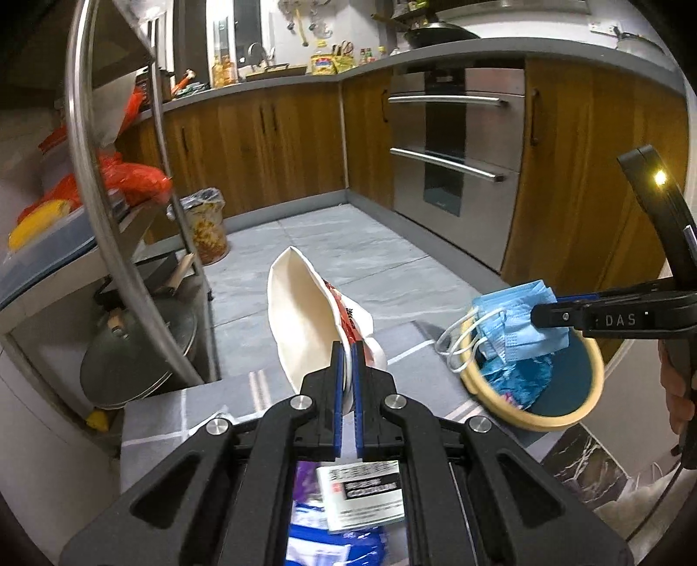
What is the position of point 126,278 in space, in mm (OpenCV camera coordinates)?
(-274, -8, 253)

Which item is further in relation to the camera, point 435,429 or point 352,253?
point 352,253

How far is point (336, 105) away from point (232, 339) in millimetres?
1282

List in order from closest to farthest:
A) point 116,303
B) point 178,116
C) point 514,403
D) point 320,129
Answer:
point 514,403 → point 116,303 → point 178,116 → point 320,129

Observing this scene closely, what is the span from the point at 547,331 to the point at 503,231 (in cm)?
60.4

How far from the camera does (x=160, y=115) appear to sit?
1.708ft

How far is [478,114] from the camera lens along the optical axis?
1.875ft

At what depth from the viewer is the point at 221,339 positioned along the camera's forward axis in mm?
743

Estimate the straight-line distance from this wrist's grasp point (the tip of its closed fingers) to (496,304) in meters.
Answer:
0.143

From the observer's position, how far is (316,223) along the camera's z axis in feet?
4.549

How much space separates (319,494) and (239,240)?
1.296 meters

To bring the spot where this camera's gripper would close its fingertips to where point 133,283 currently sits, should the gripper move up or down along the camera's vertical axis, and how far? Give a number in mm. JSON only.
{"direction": "up", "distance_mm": 37}

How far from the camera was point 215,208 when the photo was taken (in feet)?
3.407

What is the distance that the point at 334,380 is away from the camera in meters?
0.093

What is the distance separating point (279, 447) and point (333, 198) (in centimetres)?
159.0

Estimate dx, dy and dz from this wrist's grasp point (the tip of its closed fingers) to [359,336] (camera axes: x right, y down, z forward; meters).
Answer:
(0.007, -0.008, 0.008)

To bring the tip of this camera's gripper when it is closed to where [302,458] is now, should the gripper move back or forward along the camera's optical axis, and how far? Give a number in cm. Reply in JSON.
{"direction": "back", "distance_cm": 6.4}

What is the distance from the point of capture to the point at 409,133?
872mm

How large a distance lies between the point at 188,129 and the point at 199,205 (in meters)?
0.458

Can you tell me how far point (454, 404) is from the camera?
298 millimetres

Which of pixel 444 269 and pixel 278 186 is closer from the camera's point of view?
pixel 444 269

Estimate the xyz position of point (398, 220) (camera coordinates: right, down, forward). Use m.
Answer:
(0.239, -0.293, 1.169)

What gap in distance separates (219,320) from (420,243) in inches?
32.67

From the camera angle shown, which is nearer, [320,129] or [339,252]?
[339,252]

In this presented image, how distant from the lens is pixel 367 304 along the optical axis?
0.836 meters

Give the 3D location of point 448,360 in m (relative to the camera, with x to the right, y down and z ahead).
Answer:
(0.144, 0.105, 0.346)

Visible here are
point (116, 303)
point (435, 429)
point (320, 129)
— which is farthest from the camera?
point (320, 129)
